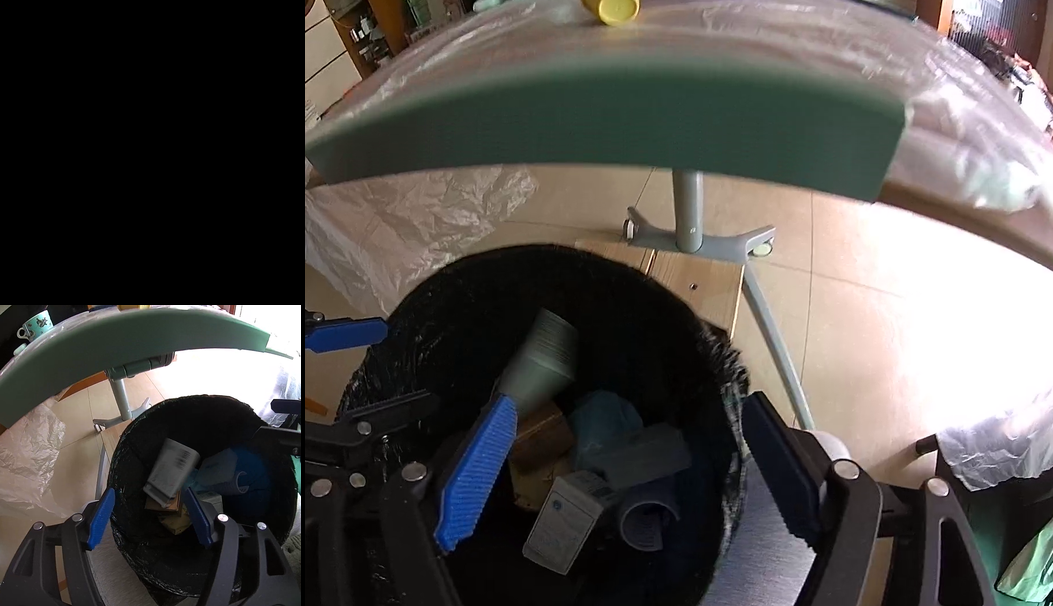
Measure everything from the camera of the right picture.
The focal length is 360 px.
What distance separates the grey leg at pixel (x=689, y=210) from the camera? (Unit: millimetres)
Answer:
About 709 mm.
Range to the frosted plastic case at pixel (x=541, y=360)? (Unit: millimetres)
Answer:
The frosted plastic case at pixel (x=541, y=360) sits about 213 mm away.
Let me check the distance from the grey leg at pixel (x=689, y=210) to the frosted plastic case at pixel (x=541, y=360). (Unit: millimetres)
Answer:
Just about 556 mm.
How far is the surface at (x=781, y=217) away from the surface at (x=648, y=94)? (Unit: millimetres)
Answer:
Straight line: 1109 mm.
Need to know how much deeper the surface at (x=919, y=258) is than the surface at (x=648, y=94). (Unit: millimetres)
Answer:
Looks like 959 mm.
Kindly provide the distance between the surface at (x=919, y=258) and the surface at (x=529, y=373). (Unit: millimetres)
Answer:
I get 1281 mm.
The surface at (x=649, y=436) is how far from the surface at (x=732, y=602)? (Unit: millimetres)
Answer:
roughly 147 mm
